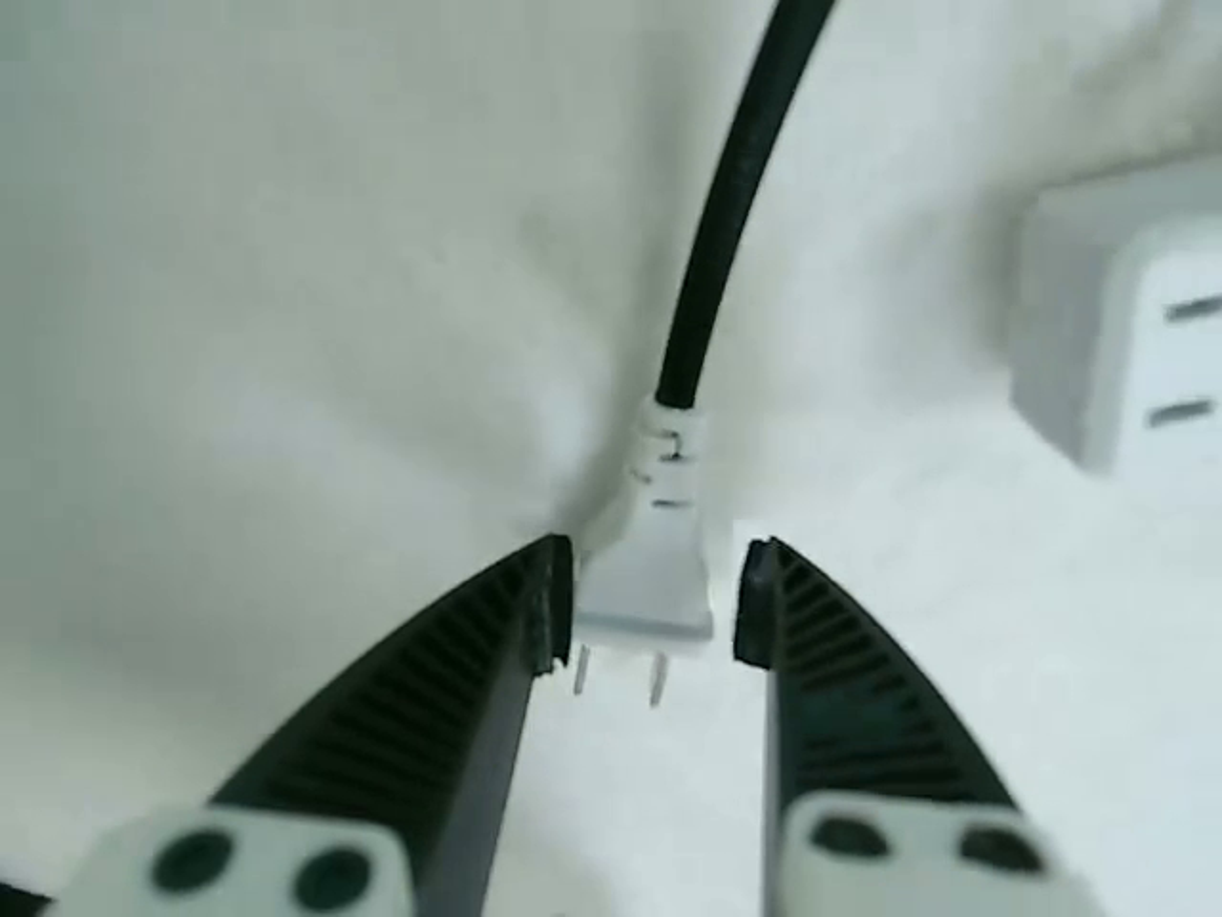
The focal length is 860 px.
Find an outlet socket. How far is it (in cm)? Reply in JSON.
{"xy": [1127, 316], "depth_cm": 9.0}
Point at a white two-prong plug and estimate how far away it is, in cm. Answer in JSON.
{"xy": [646, 553], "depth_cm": 12.3}
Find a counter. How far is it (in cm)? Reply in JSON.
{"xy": [251, 285], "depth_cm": 11.3}
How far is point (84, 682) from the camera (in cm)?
15.0
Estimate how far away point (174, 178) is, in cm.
10.6
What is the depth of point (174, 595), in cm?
14.1
